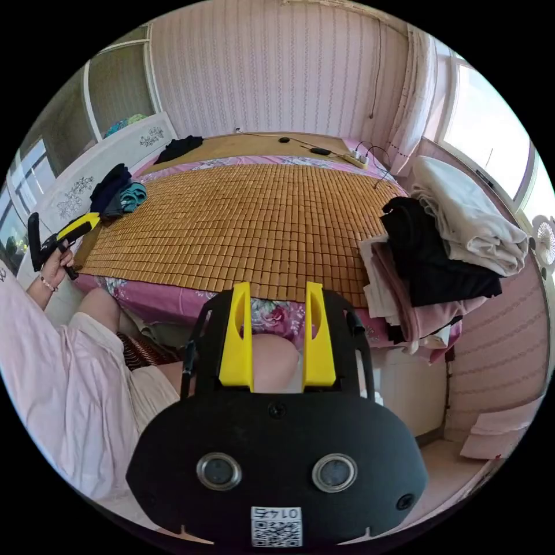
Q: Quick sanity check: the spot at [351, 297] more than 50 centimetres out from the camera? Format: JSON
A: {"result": false}
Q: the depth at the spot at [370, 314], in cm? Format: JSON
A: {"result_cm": 33.3}
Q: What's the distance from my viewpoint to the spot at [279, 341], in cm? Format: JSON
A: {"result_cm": 33.8}
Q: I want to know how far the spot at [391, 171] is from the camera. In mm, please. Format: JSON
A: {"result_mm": 993}
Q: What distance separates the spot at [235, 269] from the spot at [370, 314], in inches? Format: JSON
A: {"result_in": 13.9}
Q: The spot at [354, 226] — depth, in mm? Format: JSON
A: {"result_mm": 494}
